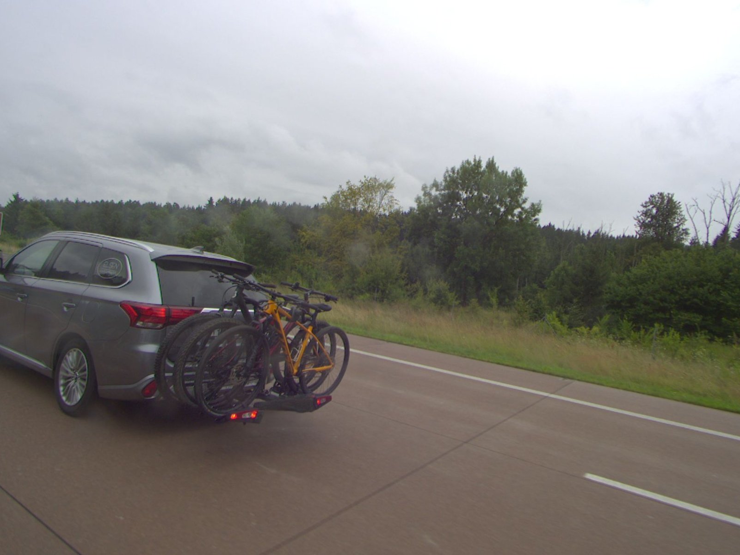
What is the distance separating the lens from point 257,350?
305cm

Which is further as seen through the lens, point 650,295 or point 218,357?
point 650,295

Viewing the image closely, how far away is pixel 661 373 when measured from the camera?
13169 millimetres

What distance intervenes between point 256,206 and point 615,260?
40.1 m

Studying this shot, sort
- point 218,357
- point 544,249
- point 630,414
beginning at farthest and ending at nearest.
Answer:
point 544,249, point 630,414, point 218,357

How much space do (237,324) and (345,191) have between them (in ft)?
141

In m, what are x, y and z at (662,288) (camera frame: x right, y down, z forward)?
(20.01, 0.70, 30.12)

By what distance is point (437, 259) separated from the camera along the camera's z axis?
42.3 metres

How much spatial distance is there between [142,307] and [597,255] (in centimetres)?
4630

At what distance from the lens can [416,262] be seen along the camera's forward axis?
6732cm

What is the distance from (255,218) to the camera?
157 feet

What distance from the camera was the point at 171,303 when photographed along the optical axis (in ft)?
12.9

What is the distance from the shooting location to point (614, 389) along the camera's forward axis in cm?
975

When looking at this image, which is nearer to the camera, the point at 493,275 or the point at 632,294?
the point at 632,294

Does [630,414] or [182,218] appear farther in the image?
[182,218]

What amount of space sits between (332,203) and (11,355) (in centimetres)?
4392

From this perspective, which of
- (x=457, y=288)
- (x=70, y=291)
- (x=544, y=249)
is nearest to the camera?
(x=70, y=291)

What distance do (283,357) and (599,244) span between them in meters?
46.3

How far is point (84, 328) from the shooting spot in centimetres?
423

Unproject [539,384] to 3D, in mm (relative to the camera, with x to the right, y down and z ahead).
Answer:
(3481, 2109, 9171)

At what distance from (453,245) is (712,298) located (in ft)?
66.5

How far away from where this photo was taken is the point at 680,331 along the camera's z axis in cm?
2916

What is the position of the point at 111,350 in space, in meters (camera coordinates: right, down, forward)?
(-2.12, 0.58, 3.86)
